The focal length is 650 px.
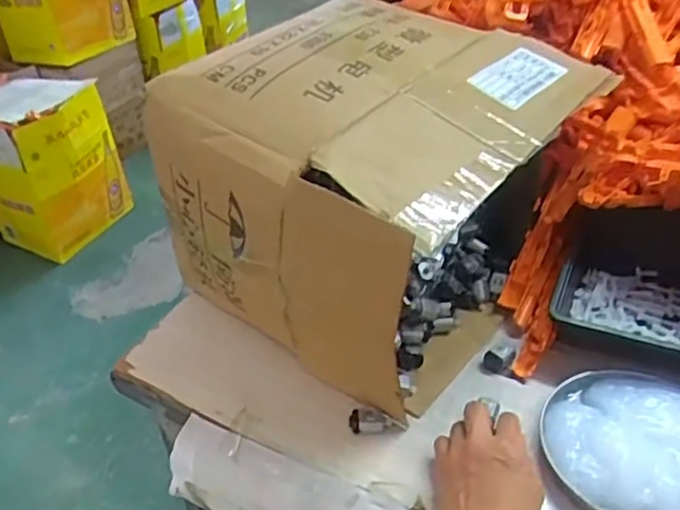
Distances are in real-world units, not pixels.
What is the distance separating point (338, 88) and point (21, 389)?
1309mm

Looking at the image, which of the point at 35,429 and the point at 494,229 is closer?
the point at 494,229

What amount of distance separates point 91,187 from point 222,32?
109.5 centimetres

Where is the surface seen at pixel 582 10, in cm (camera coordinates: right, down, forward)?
(23.3, -23.5, 63.6)

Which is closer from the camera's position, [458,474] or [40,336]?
[458,474]

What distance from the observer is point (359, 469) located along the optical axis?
504mm

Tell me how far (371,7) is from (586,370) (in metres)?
0.39

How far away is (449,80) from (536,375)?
262 millimetres

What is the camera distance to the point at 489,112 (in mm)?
528

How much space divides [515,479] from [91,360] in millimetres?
1323

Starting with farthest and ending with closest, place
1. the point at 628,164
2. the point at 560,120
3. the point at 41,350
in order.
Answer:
the point at 41,350
the point at 628,164
the point at 560,120

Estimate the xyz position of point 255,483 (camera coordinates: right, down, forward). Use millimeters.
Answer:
(-67, 179, 508)

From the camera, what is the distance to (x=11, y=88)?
1.75 metres

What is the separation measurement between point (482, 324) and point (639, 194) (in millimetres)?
185

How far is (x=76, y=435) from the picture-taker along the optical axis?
53.22 inches

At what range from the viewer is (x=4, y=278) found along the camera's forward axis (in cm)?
177.1

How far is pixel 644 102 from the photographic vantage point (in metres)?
0.60

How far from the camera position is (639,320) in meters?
0.61

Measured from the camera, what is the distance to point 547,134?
1.685 ft

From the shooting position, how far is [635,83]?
24.28 inches

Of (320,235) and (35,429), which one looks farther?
(35,429)

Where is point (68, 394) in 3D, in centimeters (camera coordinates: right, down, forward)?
(-60.9, 31.2, 144.9)

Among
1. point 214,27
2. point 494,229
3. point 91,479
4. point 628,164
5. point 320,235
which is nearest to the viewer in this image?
point 320,235
